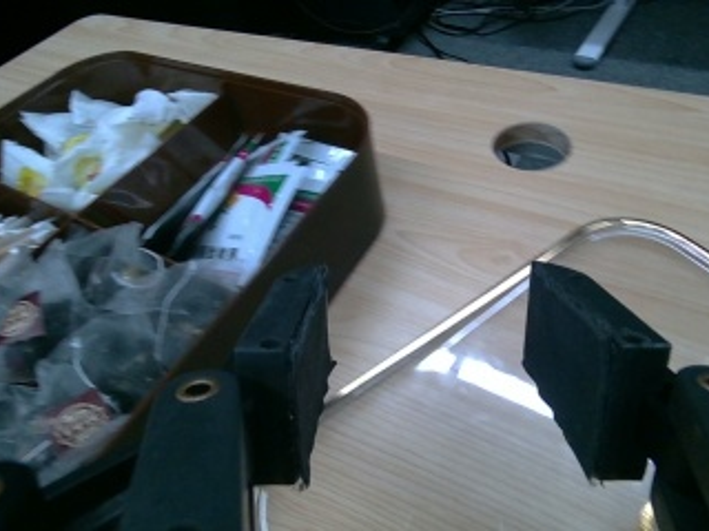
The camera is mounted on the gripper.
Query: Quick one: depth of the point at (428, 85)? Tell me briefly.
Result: Around 37.4 cm.
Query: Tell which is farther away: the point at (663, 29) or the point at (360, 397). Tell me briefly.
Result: That would be the point at (663, 29).
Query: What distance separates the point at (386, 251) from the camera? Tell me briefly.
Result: Approximately 27.5 cm.
